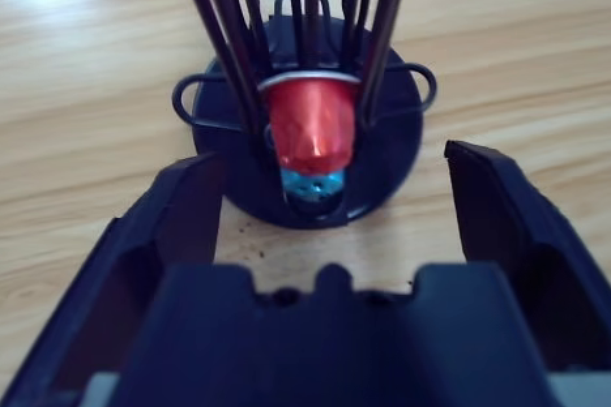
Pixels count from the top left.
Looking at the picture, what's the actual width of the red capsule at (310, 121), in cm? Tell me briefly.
A gripper closing on the red capsule at (310, 121) needs an opening of about 2.7 centimeters.

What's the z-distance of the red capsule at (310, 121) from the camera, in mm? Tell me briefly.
From the lens, the red capsule at (310, 121) is about 118 millimeters away.

